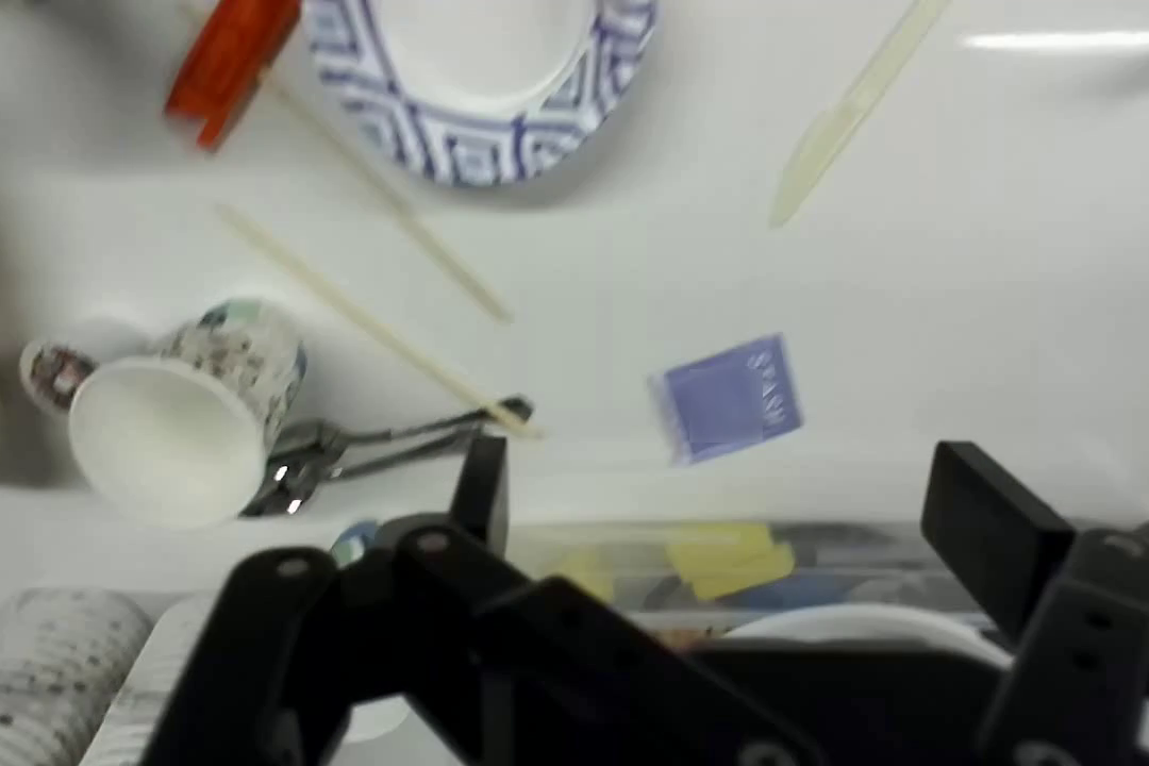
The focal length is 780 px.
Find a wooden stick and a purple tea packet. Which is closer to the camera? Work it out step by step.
Wooden stick: pixel (233, 216), depth ≈ 42.1 cm
Purple tea packet: pixel (729, 402), depth ≈ 46.4 cm
Depths: 42.1 < 46.4
Closer: wooden stick
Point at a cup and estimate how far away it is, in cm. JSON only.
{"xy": [181, 408], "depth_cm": 36.0}
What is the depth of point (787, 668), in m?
0.092
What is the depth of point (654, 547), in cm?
49.5
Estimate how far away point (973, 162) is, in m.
0.398
